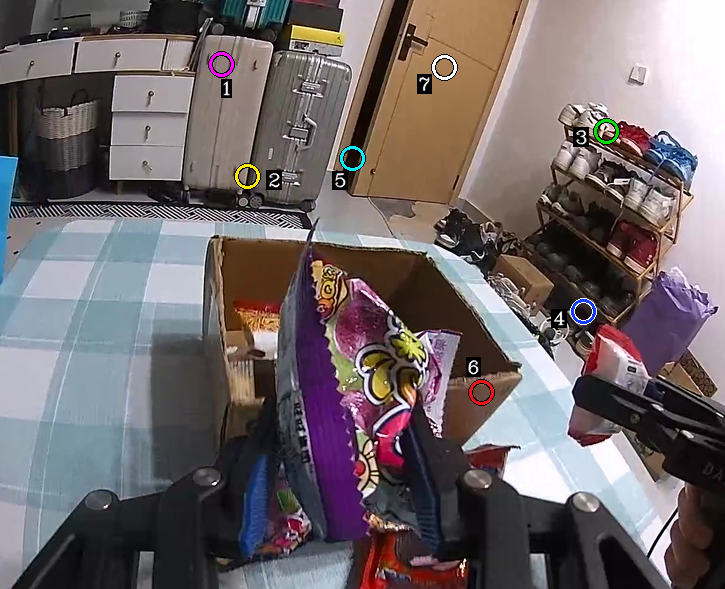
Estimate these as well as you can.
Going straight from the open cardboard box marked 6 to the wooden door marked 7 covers 8.7 feet.
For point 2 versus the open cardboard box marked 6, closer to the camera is the open cardboard box marked 6.
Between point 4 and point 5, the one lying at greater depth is point 5.
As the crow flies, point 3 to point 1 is 6.7 feet.
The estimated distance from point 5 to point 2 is 3.0 feet.
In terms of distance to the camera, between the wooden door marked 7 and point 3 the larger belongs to the wooden door marked 7.
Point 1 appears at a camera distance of 4.9 feet.
